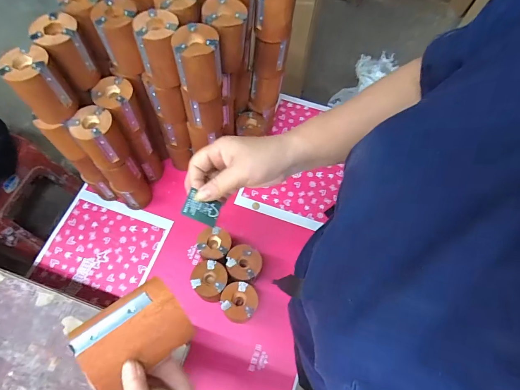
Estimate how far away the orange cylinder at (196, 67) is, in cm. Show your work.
Edge pixels: (194, 23), (200, 102)
Real size ≈ 14.1 cm
Size in pixels = √((200 - 194)² + (102 - 23)²) = 79 px
Focal length ≈ 310 px
Distance from the camera = focal length × real size / size in pixels = 310 × 14.1 / 79 = 55.3 cm
